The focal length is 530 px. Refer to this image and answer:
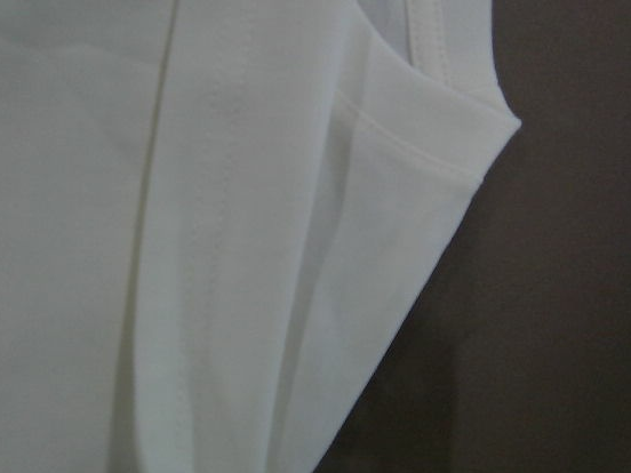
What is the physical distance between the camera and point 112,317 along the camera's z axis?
13.6 cm

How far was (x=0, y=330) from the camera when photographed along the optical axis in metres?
0.130

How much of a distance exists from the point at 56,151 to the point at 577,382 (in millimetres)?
173

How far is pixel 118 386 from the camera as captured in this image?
13.7cm

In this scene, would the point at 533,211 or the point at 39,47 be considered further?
the point at 533,211

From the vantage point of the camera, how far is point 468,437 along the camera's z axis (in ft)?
0.546

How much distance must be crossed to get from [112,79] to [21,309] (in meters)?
0.063

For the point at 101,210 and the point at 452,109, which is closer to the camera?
the point at 101,210

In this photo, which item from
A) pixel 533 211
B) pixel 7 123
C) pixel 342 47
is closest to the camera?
pixel 7 123

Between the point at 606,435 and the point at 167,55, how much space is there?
0.183m

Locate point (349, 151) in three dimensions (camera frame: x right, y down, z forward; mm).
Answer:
(10, -24, 151)

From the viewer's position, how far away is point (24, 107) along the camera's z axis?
13.0 cm

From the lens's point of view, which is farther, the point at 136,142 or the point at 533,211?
the point at 533,211

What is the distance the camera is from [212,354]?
0.142 m

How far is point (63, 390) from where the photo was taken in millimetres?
133

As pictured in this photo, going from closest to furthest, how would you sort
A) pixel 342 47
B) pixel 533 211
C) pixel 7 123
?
pixel 7 123
pixel 342 47
pixel 533 211

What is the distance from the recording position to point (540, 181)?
17.1cm

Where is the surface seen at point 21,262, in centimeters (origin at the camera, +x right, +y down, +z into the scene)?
(-7.4, 0.6, 13.1)

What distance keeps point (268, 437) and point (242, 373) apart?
2.0 cm

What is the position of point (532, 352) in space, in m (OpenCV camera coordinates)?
(0.070, 0.037, 0.171)

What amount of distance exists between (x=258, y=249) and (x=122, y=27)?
0.068 meters

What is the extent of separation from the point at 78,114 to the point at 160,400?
7.7 centimetres

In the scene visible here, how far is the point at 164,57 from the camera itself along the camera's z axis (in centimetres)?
13.9
